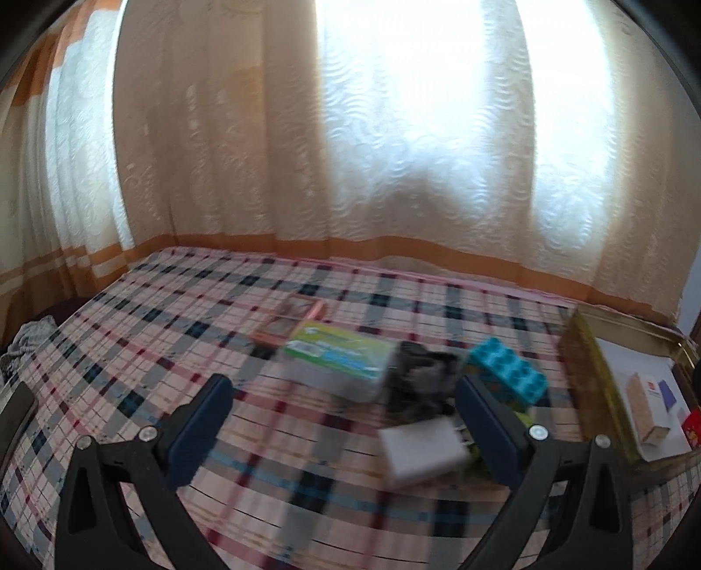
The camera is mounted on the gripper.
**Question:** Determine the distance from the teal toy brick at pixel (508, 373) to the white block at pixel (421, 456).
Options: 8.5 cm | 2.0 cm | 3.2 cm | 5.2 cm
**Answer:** 8.5 cm

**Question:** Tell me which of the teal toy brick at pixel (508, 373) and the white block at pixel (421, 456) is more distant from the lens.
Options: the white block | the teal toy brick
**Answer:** the teal toy brick

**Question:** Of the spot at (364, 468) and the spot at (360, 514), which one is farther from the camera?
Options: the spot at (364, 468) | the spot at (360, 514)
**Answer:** the spot at (364, 468)

